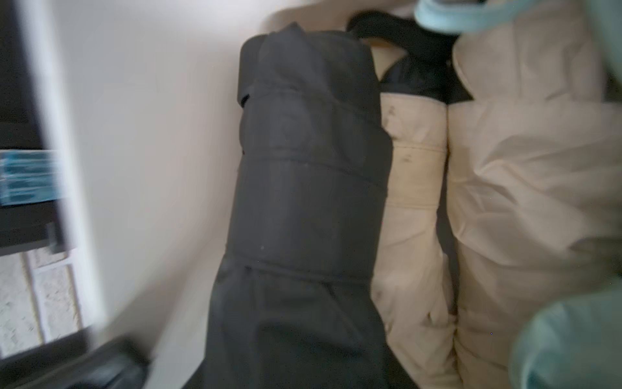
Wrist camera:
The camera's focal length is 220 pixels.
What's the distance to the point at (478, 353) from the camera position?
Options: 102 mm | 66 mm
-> 102 mm
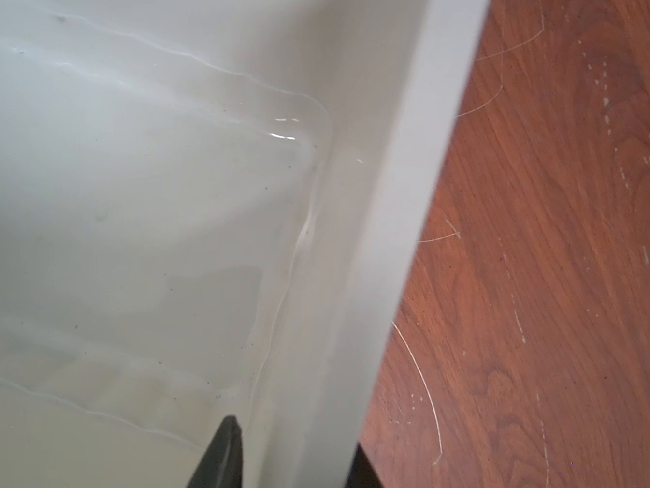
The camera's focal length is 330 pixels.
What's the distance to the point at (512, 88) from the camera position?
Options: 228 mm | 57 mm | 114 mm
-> 228 mm
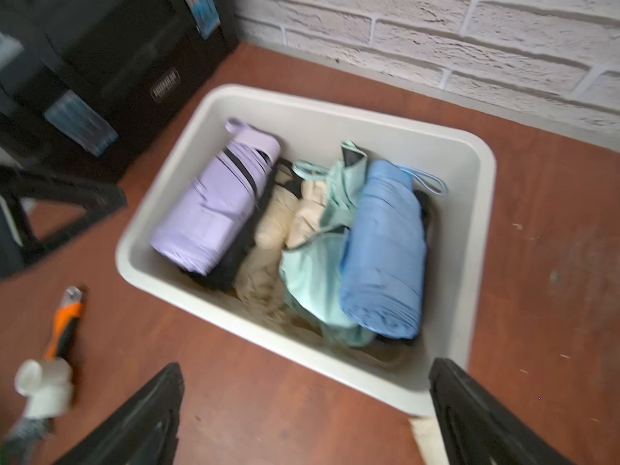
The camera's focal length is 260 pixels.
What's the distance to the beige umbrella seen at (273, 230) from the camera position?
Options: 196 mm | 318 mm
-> 318 mm
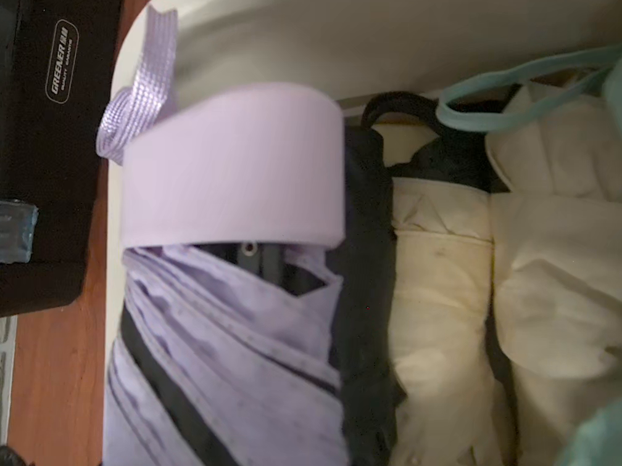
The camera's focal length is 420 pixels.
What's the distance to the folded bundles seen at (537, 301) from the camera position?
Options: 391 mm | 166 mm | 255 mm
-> 166 mm
